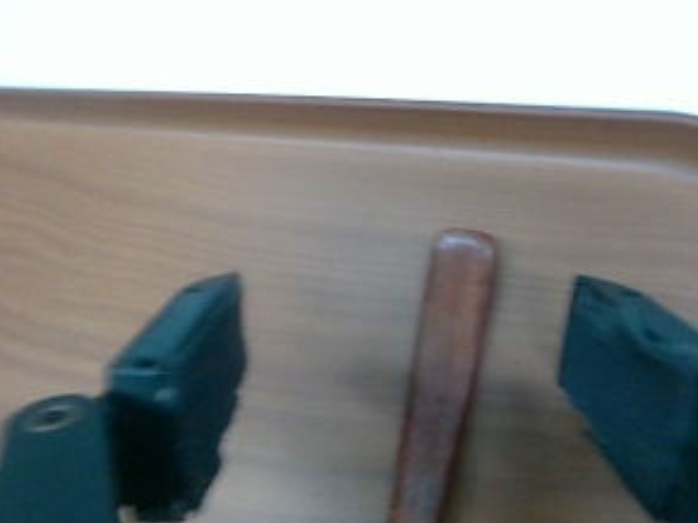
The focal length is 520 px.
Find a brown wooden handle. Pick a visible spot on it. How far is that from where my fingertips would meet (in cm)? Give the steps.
Where the fingertips would meet: pixel (392, 317), depth ≈ 11.2 cm
Brown wooden handle: pixel (459, 281), depth ≈ 13.2 cm
Ahead = object depth - fingertip depth = 13.2 - 11.2 = 2.0 cm
Right of the fingertips ≈ 1.8 cm
Down from the fingertips ≈ -0.8 cm
Total distance = sqrt(ahead^2 + right^2 + down^2) = sqrt(2.0^2 + 1.8^2 + (-0.8)^2) = 2.8 cm
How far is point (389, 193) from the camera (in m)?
0.149
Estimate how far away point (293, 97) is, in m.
0.161
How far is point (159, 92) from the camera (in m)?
0.179
